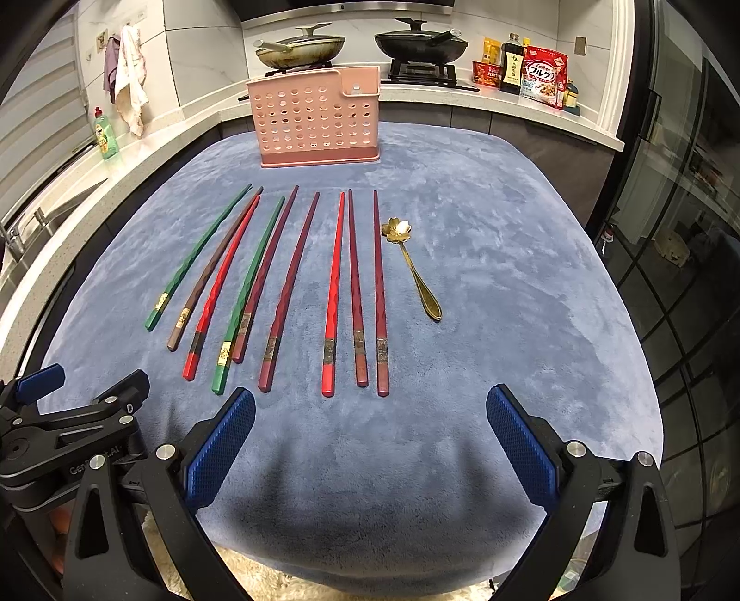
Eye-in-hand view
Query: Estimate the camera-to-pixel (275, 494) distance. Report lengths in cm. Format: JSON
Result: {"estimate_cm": 13.5}
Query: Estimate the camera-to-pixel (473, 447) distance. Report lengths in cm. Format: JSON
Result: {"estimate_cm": 15.2}
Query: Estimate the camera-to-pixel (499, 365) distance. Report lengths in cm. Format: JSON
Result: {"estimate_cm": 18.6}
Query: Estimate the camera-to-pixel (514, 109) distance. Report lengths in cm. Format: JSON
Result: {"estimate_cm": 59.0}
